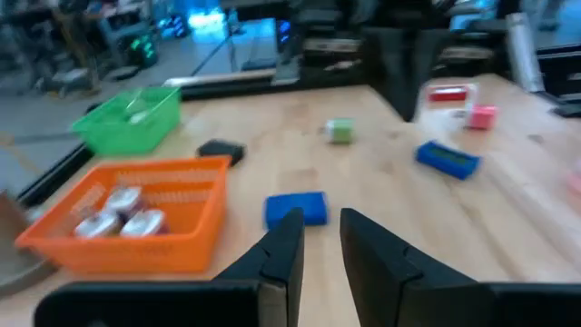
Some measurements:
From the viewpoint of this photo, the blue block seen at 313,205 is 11.3in away.
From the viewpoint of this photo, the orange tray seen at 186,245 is 8.8in away.
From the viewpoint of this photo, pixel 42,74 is 142.5in away.
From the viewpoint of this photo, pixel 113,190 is 11.8in away.
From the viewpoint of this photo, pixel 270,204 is 11.6in away.
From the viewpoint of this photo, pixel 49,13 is 133.0in away.
